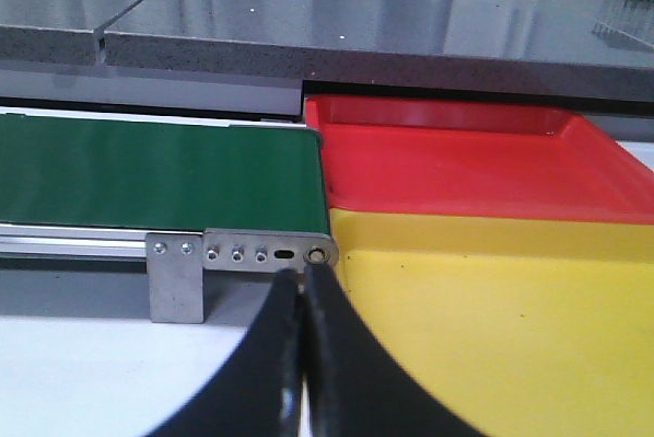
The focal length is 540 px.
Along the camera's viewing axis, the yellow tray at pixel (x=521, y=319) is 365 millimeters out.
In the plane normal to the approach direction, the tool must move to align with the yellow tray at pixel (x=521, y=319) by 144 millimeters right and 156 millimeters down.
